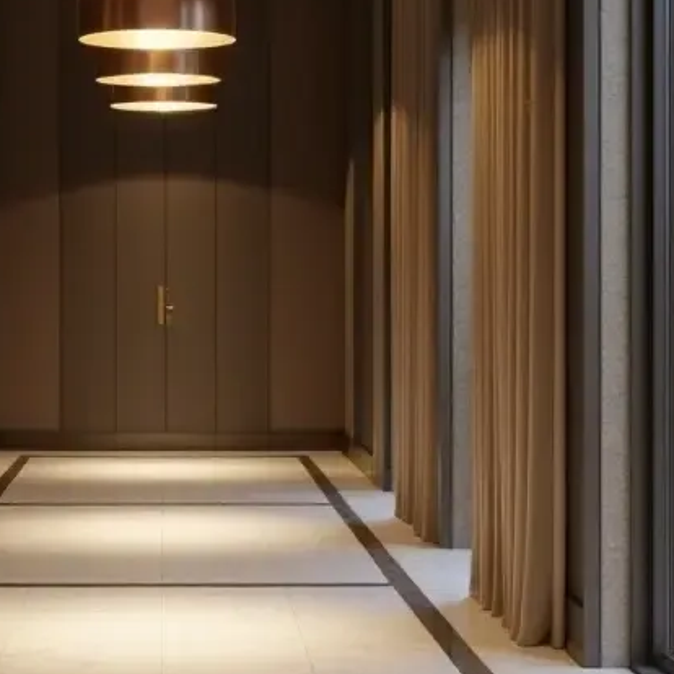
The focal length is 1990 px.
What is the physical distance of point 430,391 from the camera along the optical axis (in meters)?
10.5

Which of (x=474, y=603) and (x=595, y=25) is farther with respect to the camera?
(x=474, y=603)

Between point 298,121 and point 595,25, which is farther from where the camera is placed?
point 298,121

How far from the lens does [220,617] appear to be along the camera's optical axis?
25.9ft

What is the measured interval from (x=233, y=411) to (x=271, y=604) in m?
6.97

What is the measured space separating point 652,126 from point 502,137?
133cm

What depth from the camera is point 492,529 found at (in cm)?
813

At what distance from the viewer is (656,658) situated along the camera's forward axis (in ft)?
22.7

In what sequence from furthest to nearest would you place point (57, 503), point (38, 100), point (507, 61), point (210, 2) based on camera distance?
point (38, 100) → point (57, 503) → point (507, 61) → point (210, 2)

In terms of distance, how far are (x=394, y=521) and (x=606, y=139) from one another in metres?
4.60

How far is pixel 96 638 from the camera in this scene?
7.37 m

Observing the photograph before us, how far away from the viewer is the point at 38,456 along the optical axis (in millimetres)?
14753

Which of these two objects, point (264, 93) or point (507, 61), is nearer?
point (507, 61)

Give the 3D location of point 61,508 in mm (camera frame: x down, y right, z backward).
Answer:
(1001, -1604, -11491)

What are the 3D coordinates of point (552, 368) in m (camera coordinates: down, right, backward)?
(0.12, 0.79, -7.38)

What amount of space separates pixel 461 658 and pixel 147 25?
2.52 metres

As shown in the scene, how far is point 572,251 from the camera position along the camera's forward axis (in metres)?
7.19

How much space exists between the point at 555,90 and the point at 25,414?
856 centimetres

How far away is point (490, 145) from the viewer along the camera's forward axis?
8372 mm

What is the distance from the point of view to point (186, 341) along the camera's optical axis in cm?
1512

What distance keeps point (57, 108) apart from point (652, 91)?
8736 millimetres

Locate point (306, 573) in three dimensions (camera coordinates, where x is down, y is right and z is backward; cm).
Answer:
(108, -14, -912)

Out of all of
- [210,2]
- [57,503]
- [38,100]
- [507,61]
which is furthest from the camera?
[38,100]
